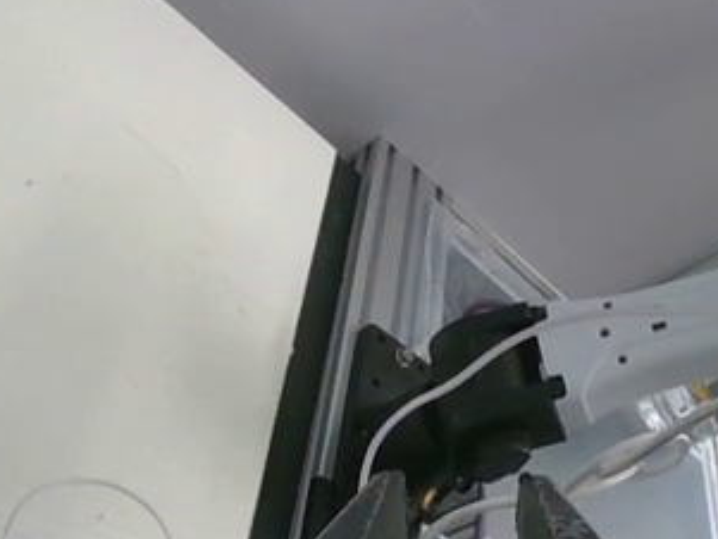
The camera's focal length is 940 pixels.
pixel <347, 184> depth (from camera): 75.6 centimeters
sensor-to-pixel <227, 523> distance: 50.3 centimeters
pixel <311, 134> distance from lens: 74.4 centimeters
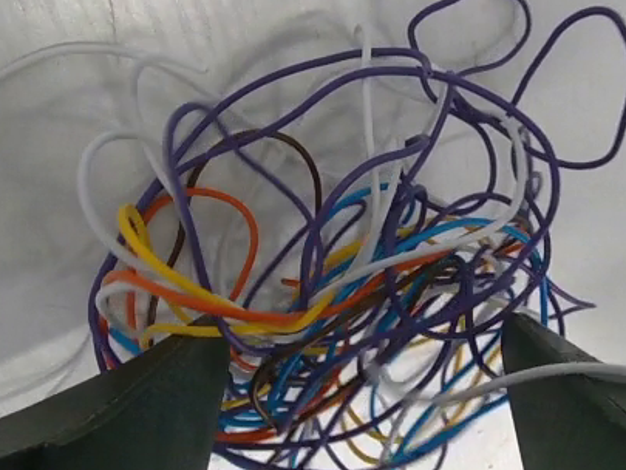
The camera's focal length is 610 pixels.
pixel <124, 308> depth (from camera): 15.6 centimeters
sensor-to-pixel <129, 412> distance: 9.1 centimeters
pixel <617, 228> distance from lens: 25.5 centimeters
